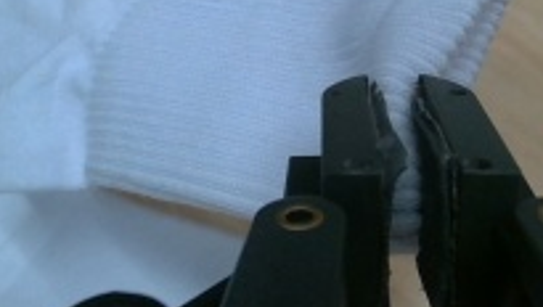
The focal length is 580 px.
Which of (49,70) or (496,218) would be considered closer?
(496,218)

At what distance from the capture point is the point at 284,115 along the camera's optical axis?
0.496ft

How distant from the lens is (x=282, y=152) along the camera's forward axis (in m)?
0.142

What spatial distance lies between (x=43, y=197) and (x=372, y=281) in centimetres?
16.0

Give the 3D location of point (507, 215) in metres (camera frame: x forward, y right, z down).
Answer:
(0.071, 0.030, 0.008)

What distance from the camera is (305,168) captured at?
8.8 cm

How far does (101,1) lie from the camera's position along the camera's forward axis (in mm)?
182

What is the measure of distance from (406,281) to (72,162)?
0.323ft

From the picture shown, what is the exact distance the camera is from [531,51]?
194mm

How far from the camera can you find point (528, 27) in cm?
19.9

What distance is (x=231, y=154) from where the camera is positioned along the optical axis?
5.73 inches

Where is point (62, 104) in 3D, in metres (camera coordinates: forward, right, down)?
(0.171, -0.058, -0.014)

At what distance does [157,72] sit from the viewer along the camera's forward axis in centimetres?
16.8

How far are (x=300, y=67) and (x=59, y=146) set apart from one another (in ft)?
0.225

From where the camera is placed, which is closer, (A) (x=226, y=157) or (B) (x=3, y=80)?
(A) (x=226, y=157)

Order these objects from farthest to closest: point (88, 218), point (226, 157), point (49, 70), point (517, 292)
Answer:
point (88, 218) → point (49, 70) → point (226, 157) → point (517, 292)

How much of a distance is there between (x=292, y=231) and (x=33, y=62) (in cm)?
13.9

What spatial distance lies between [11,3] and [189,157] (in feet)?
0.299

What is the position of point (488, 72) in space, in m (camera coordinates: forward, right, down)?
(0.194, 0.077, -0.028)

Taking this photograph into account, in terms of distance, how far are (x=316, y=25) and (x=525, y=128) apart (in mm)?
78

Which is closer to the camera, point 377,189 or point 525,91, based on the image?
point 377,189

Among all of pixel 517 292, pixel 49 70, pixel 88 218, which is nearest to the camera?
pixel 517 292

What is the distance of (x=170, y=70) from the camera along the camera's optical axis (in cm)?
16.8
